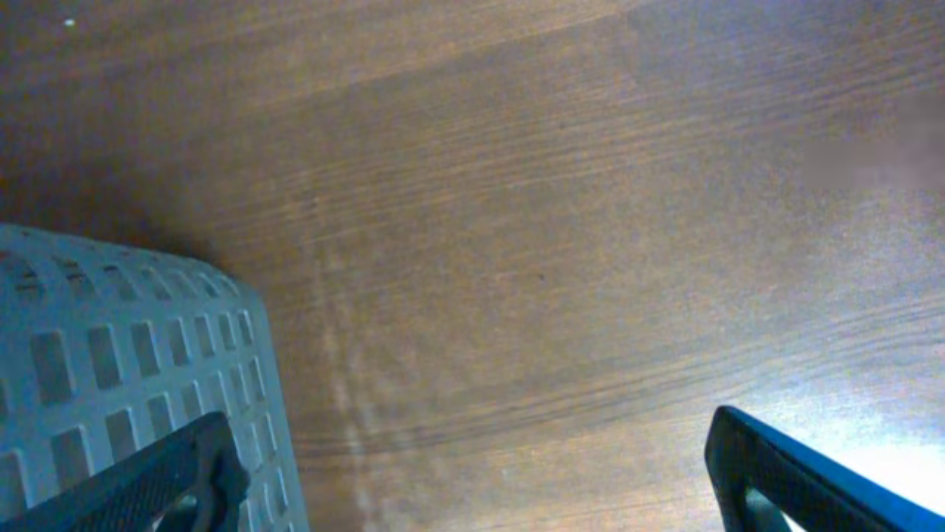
- the grey perforated plastic basket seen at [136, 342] lateral position vs fingertips: Left by 6.0 inches
- the grey perforated plastic basket forward offset from the fingertips along the gripper's pointing direction: 4.2 inches
